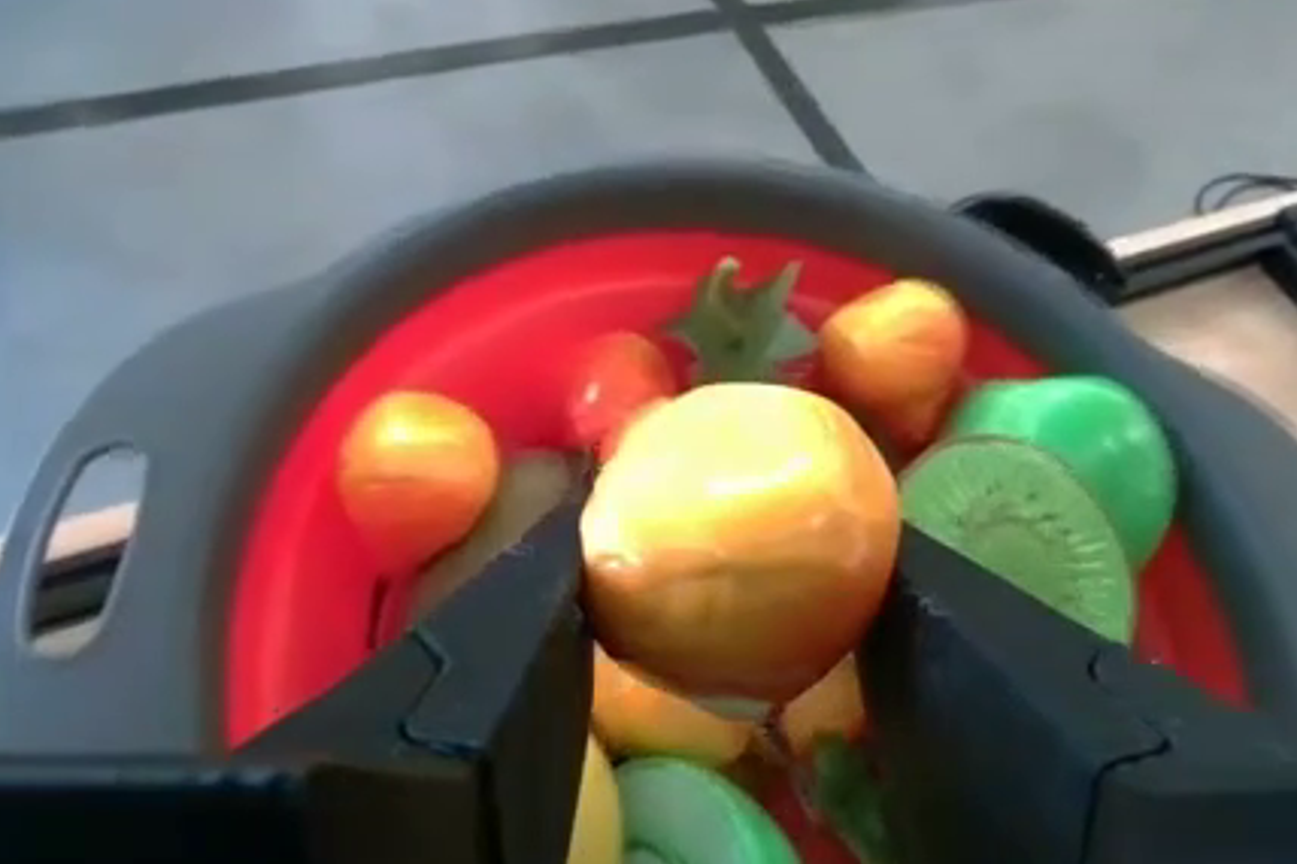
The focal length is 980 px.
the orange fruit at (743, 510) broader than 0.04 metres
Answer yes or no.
No.

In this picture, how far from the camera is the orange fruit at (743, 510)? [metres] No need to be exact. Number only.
0.08

